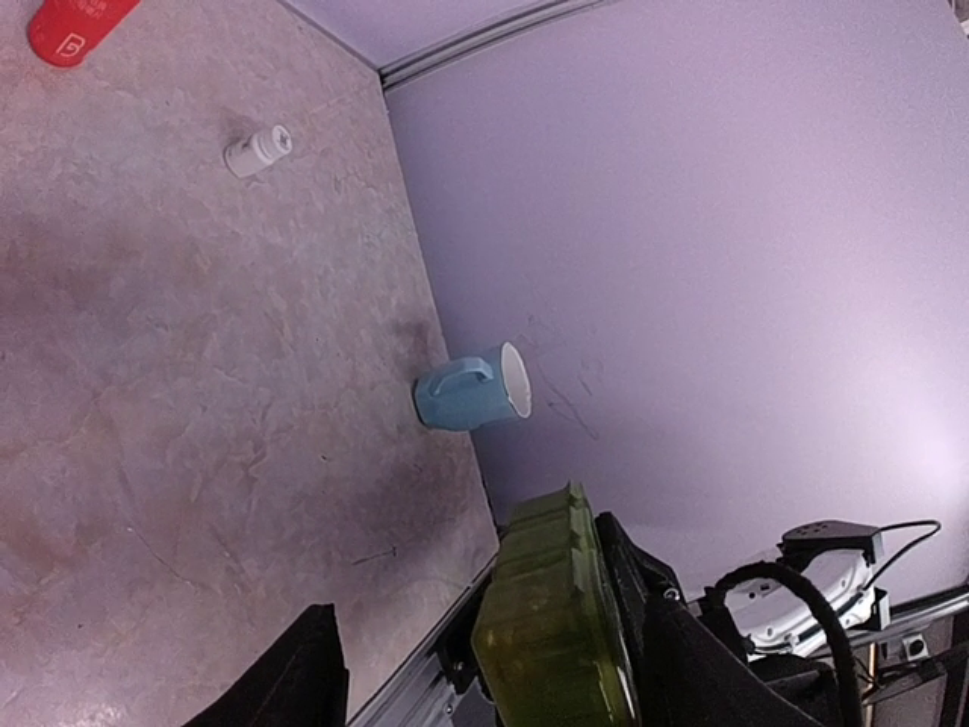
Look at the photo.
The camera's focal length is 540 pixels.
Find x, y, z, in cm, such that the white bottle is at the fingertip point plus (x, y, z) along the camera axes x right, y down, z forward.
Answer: (-19.0, -21.3, 27.9)
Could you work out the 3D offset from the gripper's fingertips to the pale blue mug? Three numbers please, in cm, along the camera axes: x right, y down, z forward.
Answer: (-1.5, -2.2, 44.6)
